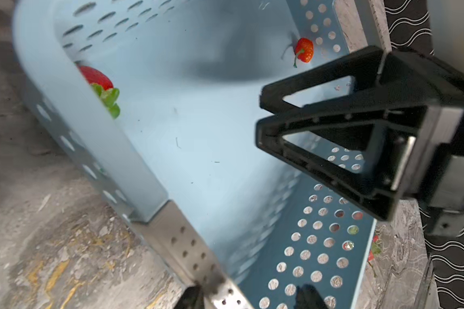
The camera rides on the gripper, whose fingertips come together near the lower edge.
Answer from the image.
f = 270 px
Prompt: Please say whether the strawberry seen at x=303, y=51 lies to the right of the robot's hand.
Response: Yes.

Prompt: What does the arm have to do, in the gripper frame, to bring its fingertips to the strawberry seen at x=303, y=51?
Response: Right: 2.2in, up: 1.7in, forward: 10.0in.

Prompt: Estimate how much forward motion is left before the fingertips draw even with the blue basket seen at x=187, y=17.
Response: 6.1in.

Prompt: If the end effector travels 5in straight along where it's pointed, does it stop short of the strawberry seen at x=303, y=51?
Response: Yes.

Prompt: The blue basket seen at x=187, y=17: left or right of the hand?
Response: Left.

